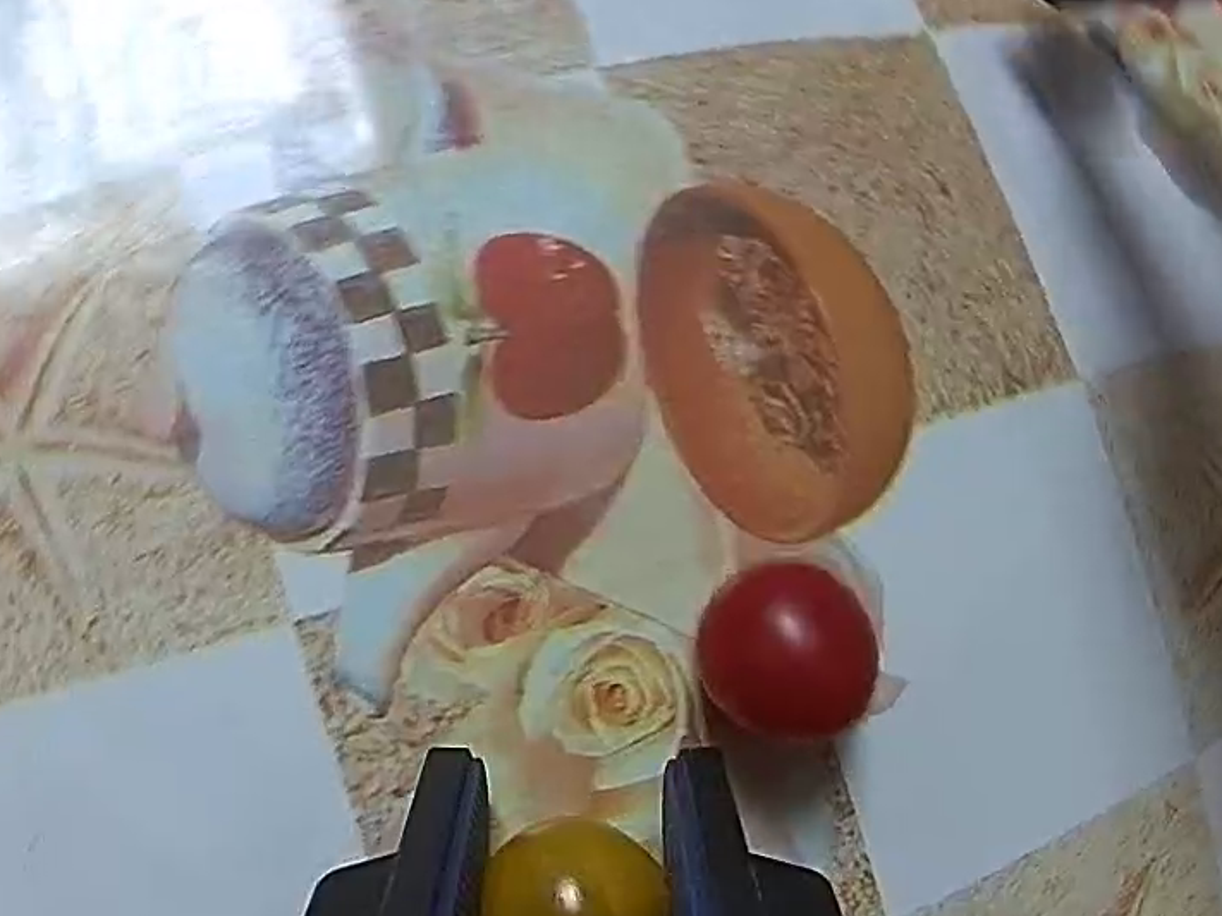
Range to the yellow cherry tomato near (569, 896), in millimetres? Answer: Around 107 millimetres.
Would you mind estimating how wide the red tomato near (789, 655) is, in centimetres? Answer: Roughly 2.2 centimetres.
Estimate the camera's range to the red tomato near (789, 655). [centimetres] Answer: I'd estimate 12.1 centimetres.
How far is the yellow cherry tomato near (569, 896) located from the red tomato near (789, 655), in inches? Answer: I get 1.5 inches.
